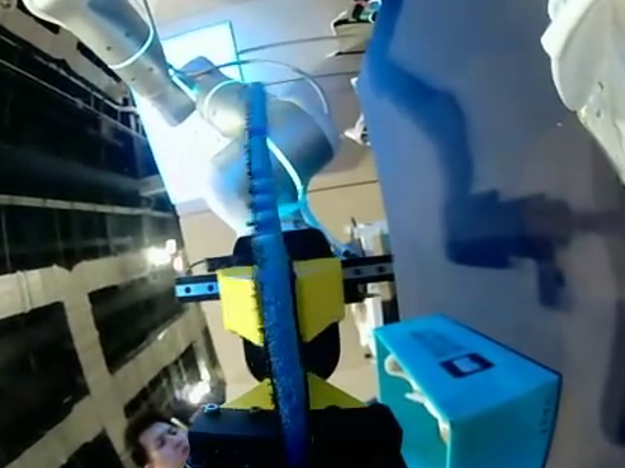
<question>Tell me whether point 213,252 is closer to the camera than point 97,205.</question>
<answer>Yes</answer>
<question>Checking: how far is point 247,9 from point 381,166? A rough figure will do.</question>
<answer>7ft</answer>
<question>What is the depth value of point 460,23? A rough figure will do.</question>
<answer>1ft</answer>
